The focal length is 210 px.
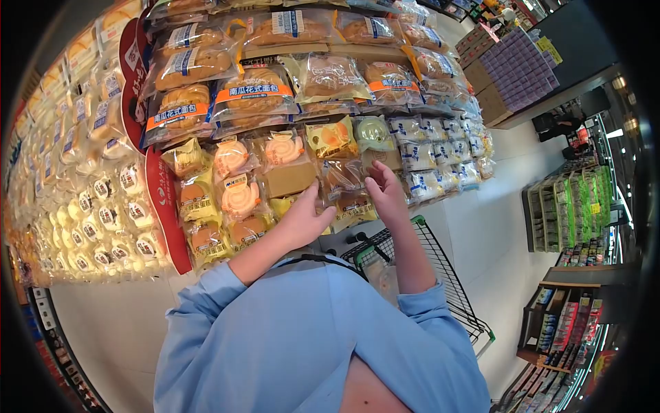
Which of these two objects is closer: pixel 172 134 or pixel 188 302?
pixel 188 302

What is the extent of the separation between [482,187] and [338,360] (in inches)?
96.41

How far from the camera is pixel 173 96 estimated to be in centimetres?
28.6

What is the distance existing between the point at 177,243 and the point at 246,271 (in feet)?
0.632

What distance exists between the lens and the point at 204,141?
16.21 inches

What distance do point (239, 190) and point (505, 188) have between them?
2900mm

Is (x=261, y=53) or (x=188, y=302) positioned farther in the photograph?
(x=261, y=53)

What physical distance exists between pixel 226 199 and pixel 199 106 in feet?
0.644

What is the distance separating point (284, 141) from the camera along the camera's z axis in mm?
442

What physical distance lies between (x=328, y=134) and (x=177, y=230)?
40.7 cm

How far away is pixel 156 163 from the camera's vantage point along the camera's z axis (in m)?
0.326

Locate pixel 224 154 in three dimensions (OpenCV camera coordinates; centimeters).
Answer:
(-22.0, -10.3, 40.9)

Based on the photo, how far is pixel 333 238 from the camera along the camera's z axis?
1.530 metres

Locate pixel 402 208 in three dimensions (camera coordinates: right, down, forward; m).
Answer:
(0.152, 0.013, 0.410)

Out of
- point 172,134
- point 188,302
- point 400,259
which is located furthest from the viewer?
point 400,259

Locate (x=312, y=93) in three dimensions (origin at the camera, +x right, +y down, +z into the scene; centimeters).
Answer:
(-2.8, -20.1, 35.4)

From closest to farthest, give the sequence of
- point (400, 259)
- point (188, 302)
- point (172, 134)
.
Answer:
point (188, 302) < point (172, 134) < point (400, 259)

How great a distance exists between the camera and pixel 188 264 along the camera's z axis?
38.8 cm

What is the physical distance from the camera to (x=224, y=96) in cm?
29.9

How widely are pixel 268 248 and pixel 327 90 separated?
29.9cm

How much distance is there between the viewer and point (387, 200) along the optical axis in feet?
1.348

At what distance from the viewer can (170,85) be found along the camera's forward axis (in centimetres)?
27.1
